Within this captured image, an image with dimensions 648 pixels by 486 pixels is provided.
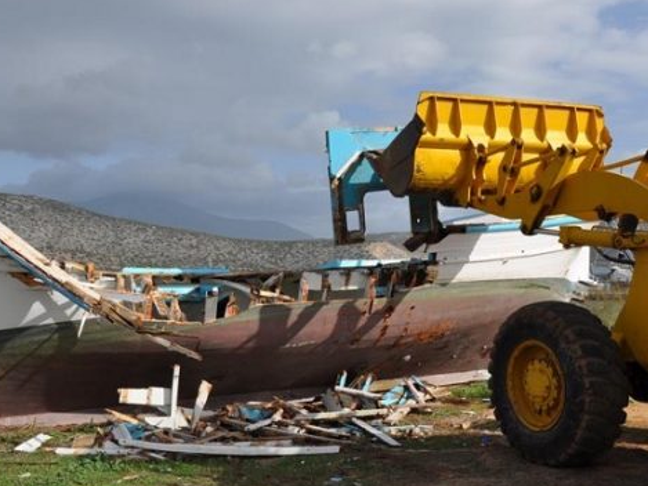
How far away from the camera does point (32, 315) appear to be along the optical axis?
7612mm

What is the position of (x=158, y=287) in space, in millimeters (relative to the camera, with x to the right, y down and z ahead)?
(-1927, 522, 9412)

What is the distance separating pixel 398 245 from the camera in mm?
13911

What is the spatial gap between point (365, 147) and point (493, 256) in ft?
7.27

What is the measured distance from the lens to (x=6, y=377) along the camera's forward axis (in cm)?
764

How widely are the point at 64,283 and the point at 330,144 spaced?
301cm

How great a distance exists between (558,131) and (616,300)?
5.91 m

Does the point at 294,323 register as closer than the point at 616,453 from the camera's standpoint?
No

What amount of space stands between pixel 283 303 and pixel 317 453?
2.16 metres

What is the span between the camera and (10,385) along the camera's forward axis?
7658mm

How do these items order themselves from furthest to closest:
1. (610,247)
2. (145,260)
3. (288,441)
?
1. (145,260)
2. (288,441)
3. (610,247)

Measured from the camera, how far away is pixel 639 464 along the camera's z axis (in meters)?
5.72

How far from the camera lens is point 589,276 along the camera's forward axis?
37.1 feet

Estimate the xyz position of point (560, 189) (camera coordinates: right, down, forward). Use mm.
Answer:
(1740, -392, 6009)

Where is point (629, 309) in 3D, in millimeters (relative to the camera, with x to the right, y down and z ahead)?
(2063, 453, 5520)

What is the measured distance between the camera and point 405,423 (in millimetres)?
7721

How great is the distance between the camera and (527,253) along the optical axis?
10.1 meters

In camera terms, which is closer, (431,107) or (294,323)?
(431,107)

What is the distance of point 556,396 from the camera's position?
5625 millimetres

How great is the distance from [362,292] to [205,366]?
1938 mm

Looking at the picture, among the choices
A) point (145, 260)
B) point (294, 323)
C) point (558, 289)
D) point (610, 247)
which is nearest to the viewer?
point (610, 247)

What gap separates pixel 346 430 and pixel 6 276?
3477mm
